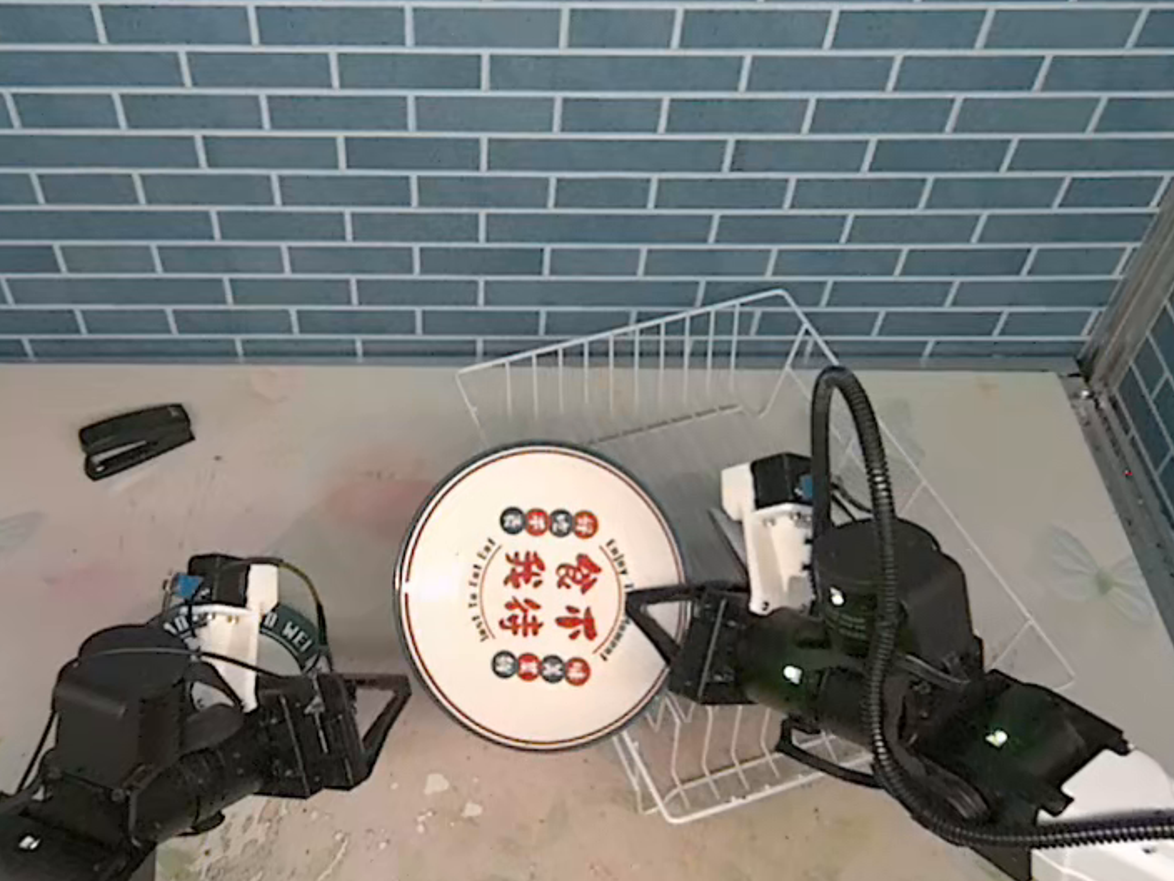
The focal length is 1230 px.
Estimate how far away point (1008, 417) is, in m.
1.21
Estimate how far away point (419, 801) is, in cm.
94.3
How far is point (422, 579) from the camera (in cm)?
82.1
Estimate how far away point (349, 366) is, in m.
1.27
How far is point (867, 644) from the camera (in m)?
0.60
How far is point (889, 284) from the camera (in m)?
1.20
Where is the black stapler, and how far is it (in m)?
(147, 432), 1.147 m
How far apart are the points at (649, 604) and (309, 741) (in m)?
0.23
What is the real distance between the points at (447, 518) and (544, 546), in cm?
6.7
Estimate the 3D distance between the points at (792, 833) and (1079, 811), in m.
0.41
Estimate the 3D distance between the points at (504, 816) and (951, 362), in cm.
70.1
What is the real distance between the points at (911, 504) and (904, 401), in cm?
23.2
